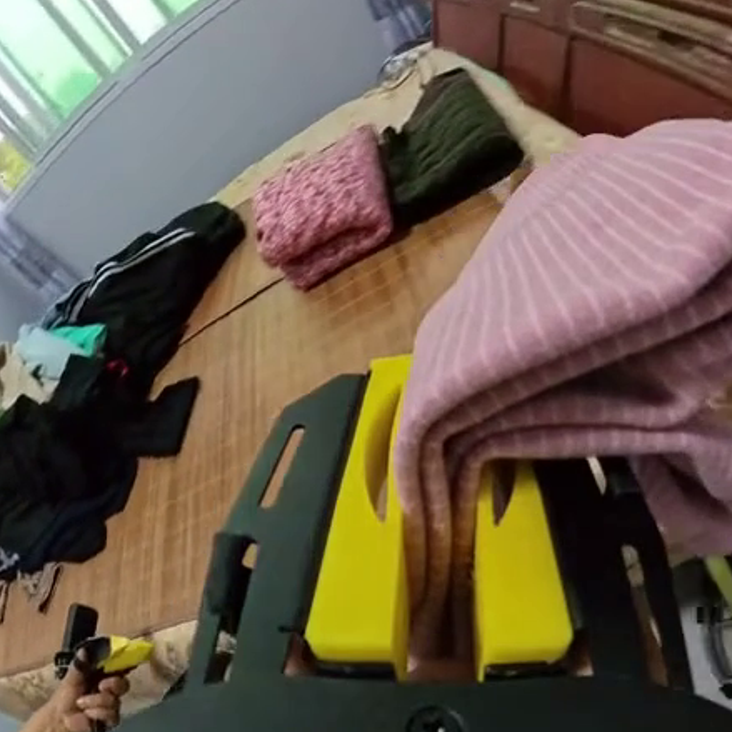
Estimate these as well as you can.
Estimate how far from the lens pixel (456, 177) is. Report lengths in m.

1.191

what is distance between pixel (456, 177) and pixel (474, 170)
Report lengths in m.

0.054

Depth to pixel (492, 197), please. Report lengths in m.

1.146

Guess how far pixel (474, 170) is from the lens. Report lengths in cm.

118.0

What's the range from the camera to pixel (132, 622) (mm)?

992

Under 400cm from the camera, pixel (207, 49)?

Yes

